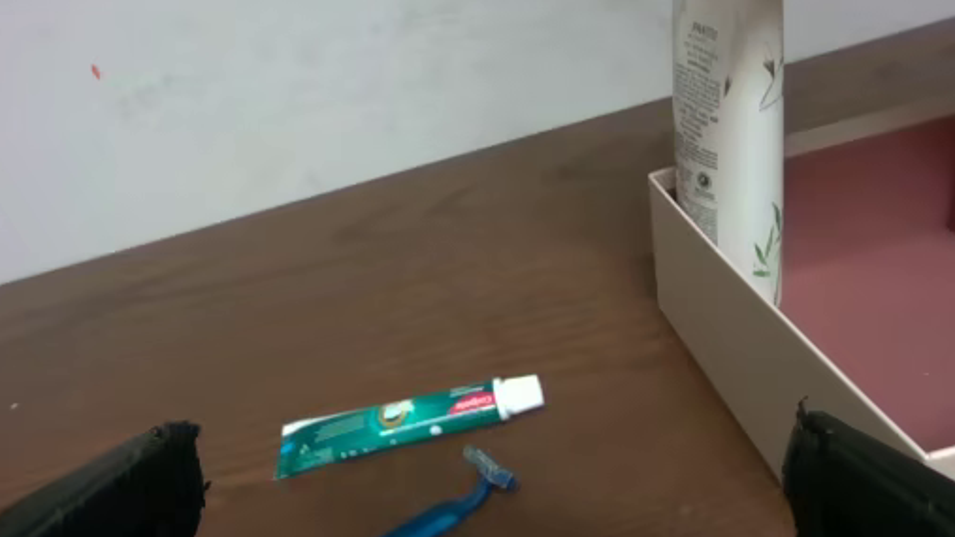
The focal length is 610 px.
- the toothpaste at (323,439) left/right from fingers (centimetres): left 8.4
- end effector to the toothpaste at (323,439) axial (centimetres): 17.1
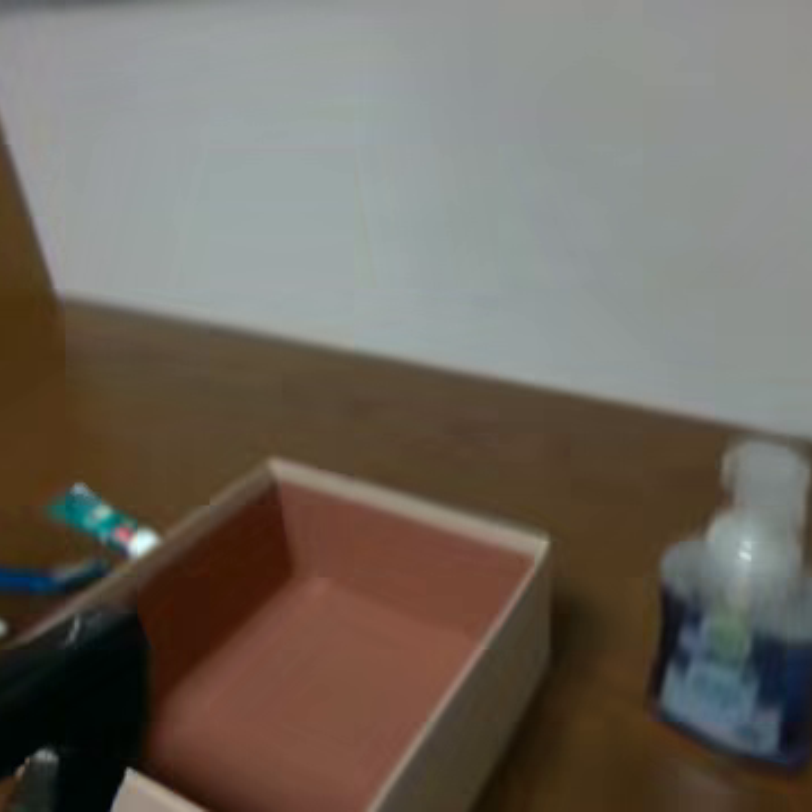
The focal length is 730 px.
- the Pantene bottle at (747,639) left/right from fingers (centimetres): right 11.2
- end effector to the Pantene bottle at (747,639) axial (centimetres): 18.0
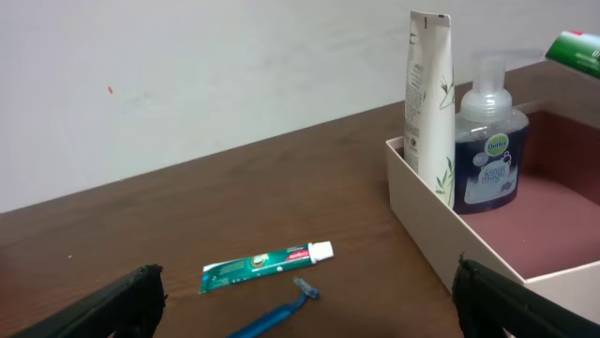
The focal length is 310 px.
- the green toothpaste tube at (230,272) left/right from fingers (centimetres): left 7.6
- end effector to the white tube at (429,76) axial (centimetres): 17.1
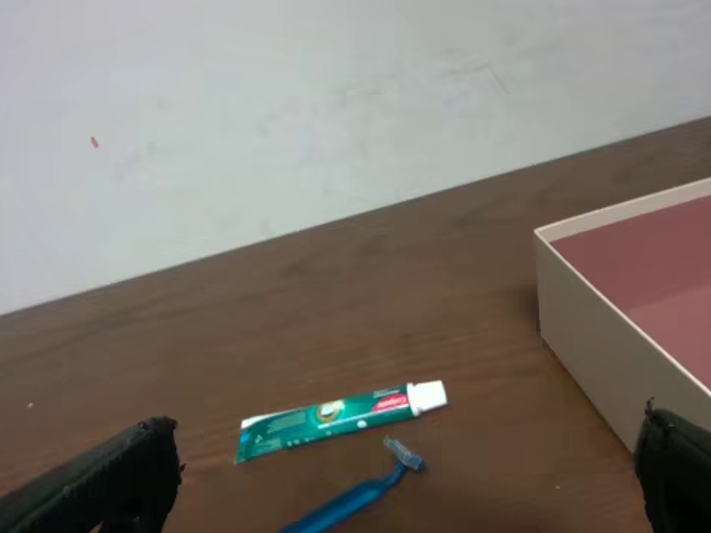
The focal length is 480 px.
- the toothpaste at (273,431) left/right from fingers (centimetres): left 8.4
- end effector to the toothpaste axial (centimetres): 17.1
